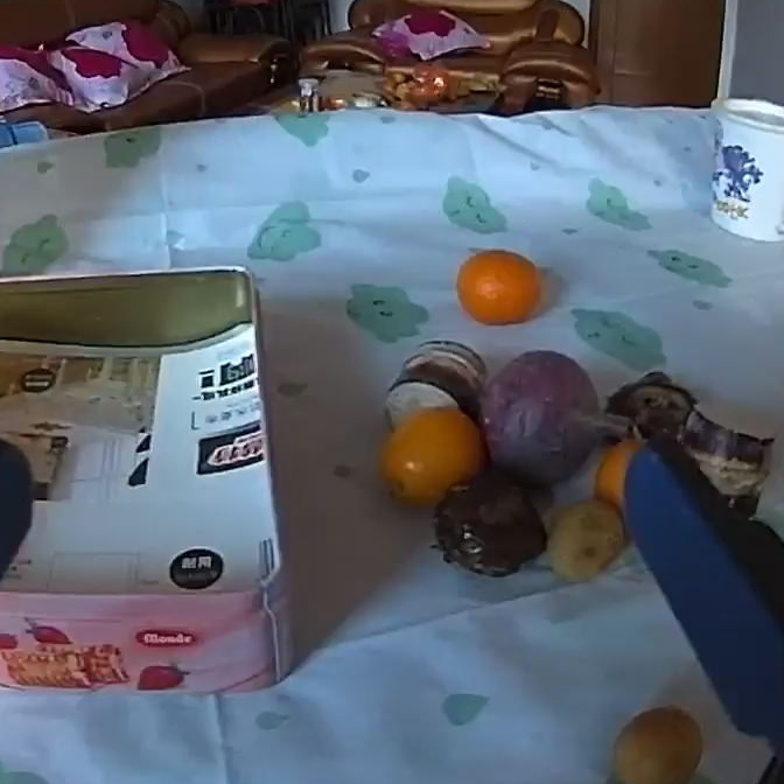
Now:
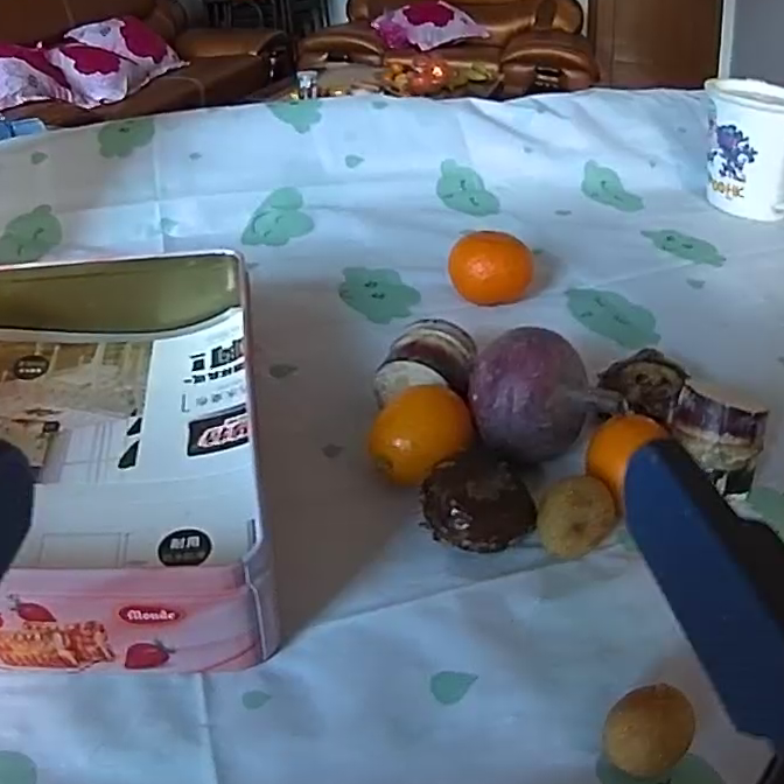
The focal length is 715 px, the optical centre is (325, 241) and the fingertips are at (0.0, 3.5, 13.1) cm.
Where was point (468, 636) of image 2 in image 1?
[481, 658]
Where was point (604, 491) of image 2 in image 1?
[614, 515]
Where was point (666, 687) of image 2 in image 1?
[676, 710]
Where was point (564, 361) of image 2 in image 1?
[576, 385]
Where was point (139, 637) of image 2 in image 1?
[154, 659]
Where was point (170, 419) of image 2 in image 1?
[180, 436]
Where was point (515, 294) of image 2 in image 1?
[522, 313]
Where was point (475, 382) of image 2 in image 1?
[487, 405]
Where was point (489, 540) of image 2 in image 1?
[500, 564]
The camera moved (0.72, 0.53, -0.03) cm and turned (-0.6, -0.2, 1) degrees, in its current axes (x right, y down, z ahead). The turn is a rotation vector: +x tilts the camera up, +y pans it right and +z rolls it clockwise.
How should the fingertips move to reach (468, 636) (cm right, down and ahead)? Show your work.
Same point in image 1: (481, 658)
Lens distortion: too large to triangulate
Depth by eye ≈ 19.2 cm
Right of the camera ≈ 4.4 cm
Down from the camera ≈ 12.1 cm
From the fingertips = (right, down, depth) − fingertips = (4.4, 12.1, 19.2) − (0.0, 3.5, 13.1) = (4.4, 8.6, 6.1) cm
Between the fingers? no
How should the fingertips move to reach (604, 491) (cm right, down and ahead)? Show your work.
Same point in image 1: (614, 515)
Lens distortion: too large to triangulate
Depth by eye ≈ 22.0 cm
Right of the camera ≈ 9.5 cm
Down from the camera ≈ 8.5 cm
From the fingertips = (right, down, depth) − fingertips = (9.5, 8.5, 22.0) − (0.0, 3.5, 13.1) = (9.5, 5.0, 8.9) cm
Between the fingers? no
